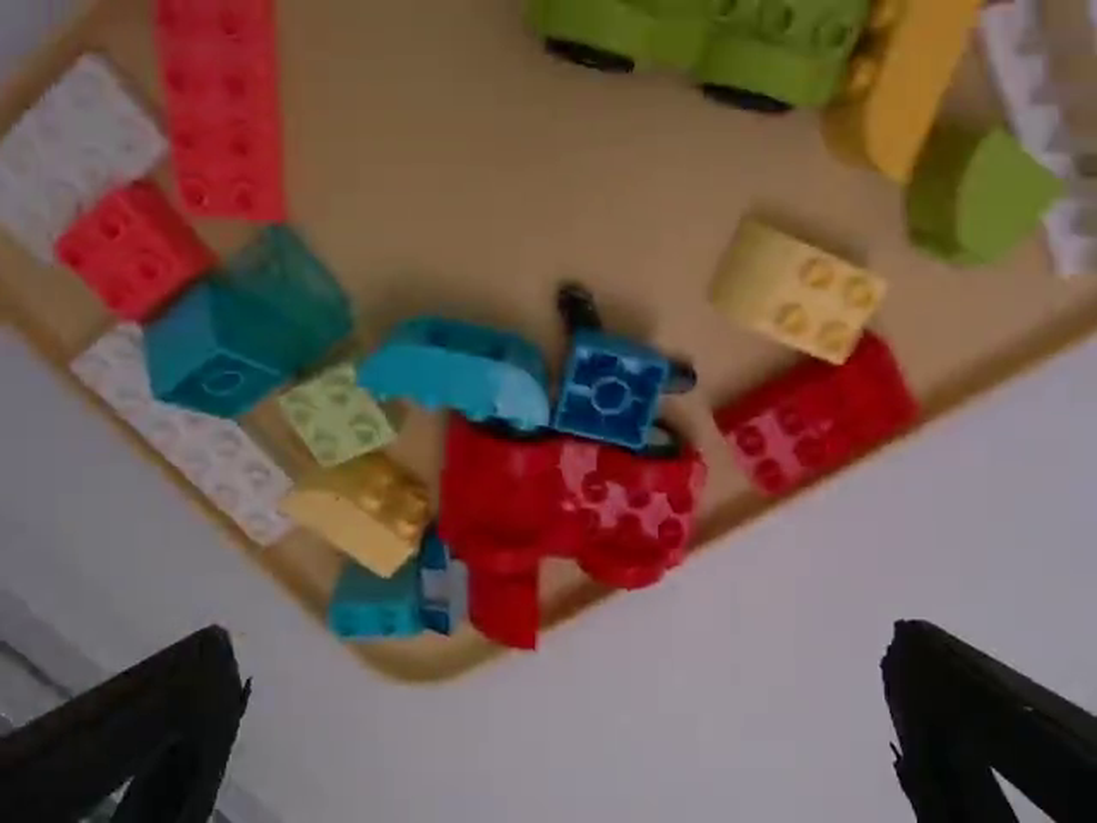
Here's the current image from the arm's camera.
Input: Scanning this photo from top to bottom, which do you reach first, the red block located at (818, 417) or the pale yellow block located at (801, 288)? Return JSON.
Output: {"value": "the pale yellow block"}
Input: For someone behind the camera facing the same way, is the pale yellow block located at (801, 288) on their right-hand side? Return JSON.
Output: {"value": "yes"}
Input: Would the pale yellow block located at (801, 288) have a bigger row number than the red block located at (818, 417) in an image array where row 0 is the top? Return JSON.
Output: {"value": "no"}
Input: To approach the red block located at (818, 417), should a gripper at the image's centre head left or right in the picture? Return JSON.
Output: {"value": "right"}
